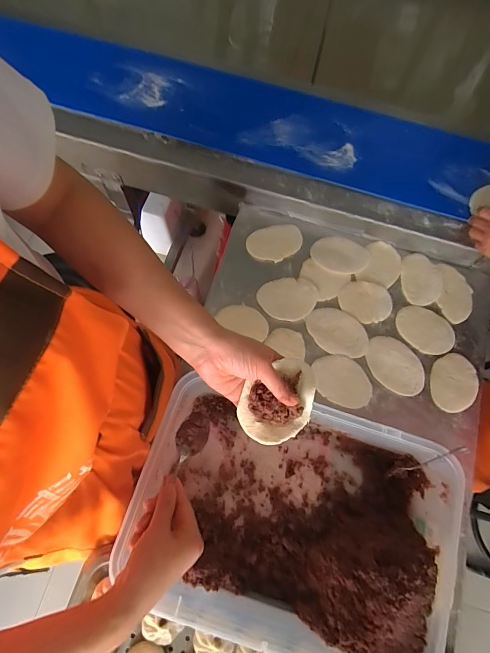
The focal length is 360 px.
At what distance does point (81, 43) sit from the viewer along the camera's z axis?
2.232ft

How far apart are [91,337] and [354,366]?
1.488ft

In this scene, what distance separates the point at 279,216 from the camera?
26.49 inches

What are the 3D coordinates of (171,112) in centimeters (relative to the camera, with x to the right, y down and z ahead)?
(-13.4, -38.8, 64.7)

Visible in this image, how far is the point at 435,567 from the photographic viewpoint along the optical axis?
42.4 centimetres

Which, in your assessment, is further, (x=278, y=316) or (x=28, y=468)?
(x=278, y=316)

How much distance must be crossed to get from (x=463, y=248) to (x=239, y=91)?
0.484 meters

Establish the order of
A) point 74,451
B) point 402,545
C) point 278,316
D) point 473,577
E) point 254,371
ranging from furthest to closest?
point 473,577 > point 278,316 > point 402,545 > point 254,371 > point 74,451

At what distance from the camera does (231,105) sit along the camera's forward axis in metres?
0.639

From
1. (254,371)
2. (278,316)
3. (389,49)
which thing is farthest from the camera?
(389,49)

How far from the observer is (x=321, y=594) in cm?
45.3

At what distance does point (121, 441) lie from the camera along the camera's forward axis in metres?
0.388

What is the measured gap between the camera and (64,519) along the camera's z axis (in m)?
0.365

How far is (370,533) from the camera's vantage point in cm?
48.8

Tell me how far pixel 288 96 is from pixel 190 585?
786mm

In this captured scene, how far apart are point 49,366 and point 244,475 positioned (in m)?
0.394

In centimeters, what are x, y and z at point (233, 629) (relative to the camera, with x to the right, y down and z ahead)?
(-1.2, 33.7, 39.6)

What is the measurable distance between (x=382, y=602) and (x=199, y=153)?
0.706m

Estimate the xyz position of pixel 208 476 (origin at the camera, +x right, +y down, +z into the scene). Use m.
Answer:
(-0.055, 0.227, 0.539)

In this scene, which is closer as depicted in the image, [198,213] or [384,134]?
[384,134]

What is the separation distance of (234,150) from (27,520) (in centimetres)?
60.9

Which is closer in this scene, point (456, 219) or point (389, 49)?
point (456, 219)

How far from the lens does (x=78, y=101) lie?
0.636 meters
